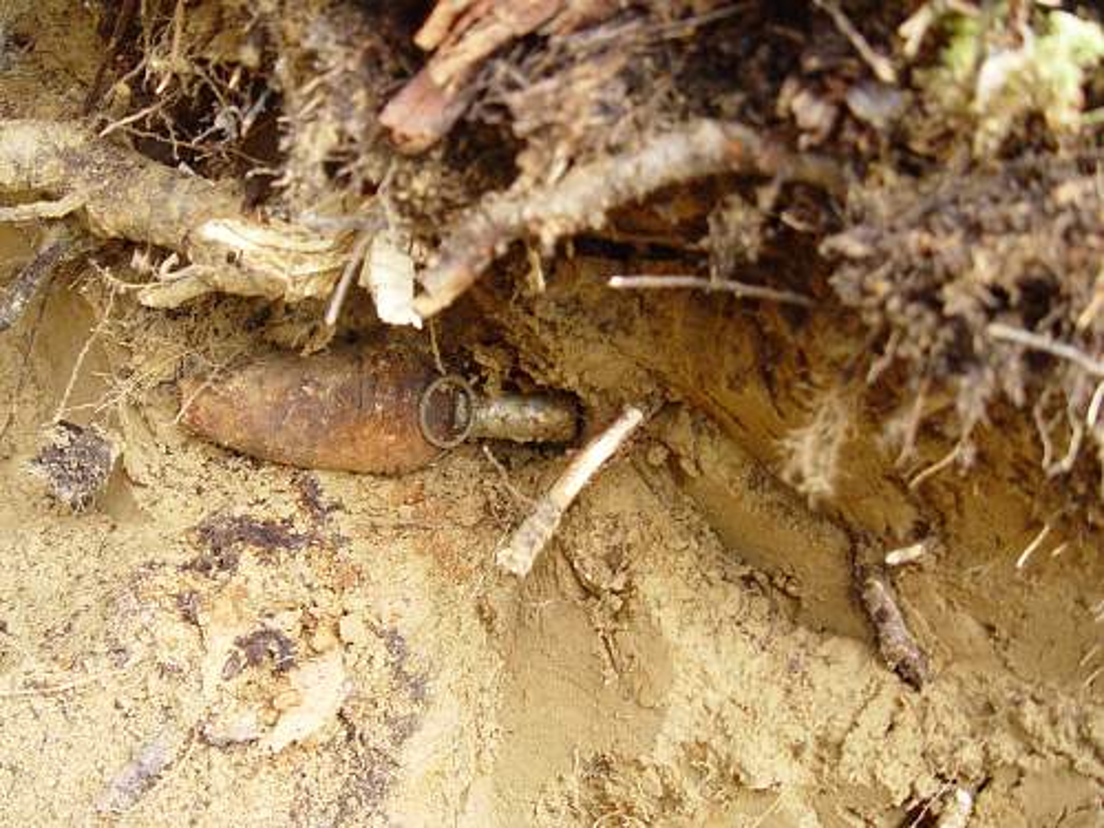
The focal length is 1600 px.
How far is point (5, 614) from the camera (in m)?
0.852
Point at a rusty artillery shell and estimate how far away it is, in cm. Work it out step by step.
Pixel: (363, 409)
Opposite edges: (182, 405), (575, 418)
Span in pixels = √((575 − 182)² + (418 − 405)²) = 393 px
Real span ≈ 21.5 cm
Distance = focal length × real span / span in pixels = 1600 × 21.5 / 393 = 87.5 cm
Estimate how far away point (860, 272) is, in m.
0.645
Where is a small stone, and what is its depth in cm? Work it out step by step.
Pixel: (76, 462)
Opposite edges: (73, 508), (76, 425)
Span in pixels = √((76 − 73)² + (508 − 425)²) = 83 px
Real span ≈ 4.6 cm
Distance = focal length × real span / span in pixels = 1600 × 4.6 / 83 = 88.7 cm
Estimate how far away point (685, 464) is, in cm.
82.0
